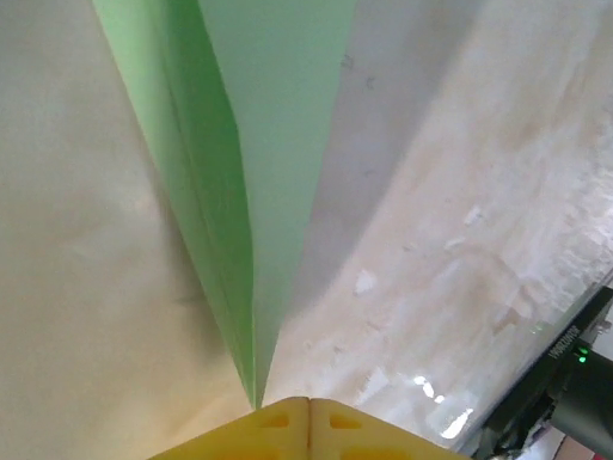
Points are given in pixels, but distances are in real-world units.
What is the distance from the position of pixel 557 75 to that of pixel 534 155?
2.5 cm

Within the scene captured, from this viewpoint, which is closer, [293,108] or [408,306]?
[293,108]

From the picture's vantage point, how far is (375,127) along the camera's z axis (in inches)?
3.49

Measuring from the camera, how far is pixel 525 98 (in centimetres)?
13.0

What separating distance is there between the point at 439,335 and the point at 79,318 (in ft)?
0.406

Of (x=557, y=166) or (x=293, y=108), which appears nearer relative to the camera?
(x=293, y=108)

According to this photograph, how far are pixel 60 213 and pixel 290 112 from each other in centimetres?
3.2

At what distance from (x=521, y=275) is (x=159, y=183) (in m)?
0.177

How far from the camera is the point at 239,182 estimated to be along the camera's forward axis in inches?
2.44

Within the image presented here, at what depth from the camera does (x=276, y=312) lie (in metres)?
0.076

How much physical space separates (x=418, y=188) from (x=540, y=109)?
6.0 cm

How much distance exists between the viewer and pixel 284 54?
0.063 m

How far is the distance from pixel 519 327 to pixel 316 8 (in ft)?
0.698

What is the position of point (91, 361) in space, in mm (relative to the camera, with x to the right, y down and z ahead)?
(-30, 18, 65)

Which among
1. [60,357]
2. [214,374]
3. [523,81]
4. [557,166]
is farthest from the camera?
[557,166]

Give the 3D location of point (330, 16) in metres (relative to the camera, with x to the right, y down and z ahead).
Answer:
(0.003, -0.030, 0.067)

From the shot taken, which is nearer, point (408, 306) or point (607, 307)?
point (408, 306)

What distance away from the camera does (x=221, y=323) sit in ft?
0.241

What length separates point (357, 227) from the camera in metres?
0.098

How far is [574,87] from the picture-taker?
0.499 ft

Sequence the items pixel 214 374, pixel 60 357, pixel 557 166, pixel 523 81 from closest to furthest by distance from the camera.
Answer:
1. pixel 60 357
2. pixel 214 374
3. pixel 523 81
4. pixel 557 166

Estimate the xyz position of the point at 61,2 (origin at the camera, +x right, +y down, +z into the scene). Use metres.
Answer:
(-0.024, -0.022, 0.047)

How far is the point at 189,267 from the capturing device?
0.070m
